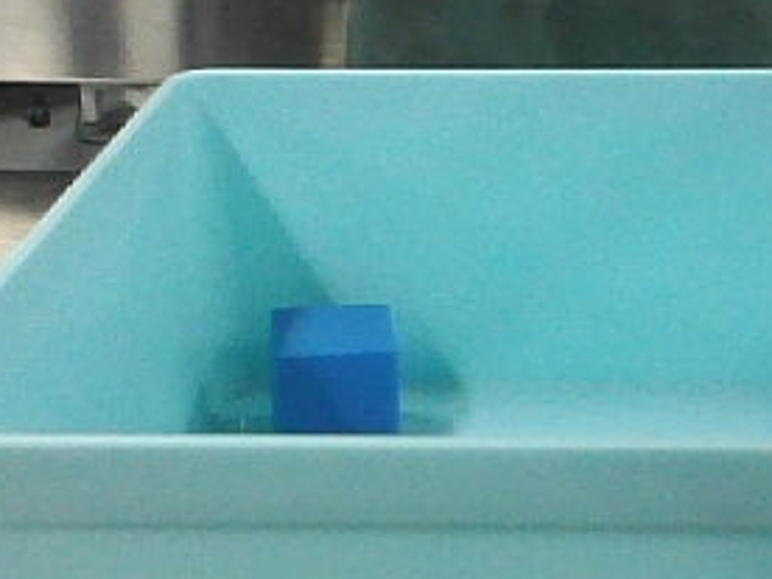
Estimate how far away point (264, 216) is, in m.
0.42
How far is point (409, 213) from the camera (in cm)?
41.9
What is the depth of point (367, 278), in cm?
42.7
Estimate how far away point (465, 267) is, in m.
0.42
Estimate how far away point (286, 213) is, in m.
0.42
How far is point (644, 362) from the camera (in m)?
0.43
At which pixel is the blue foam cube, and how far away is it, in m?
(339, 367), 0.377 m
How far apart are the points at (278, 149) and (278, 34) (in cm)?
23.7
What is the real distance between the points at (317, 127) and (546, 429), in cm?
11.3
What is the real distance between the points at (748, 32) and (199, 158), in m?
0.31
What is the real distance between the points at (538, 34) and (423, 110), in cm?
23.4
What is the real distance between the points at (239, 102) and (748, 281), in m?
0.16
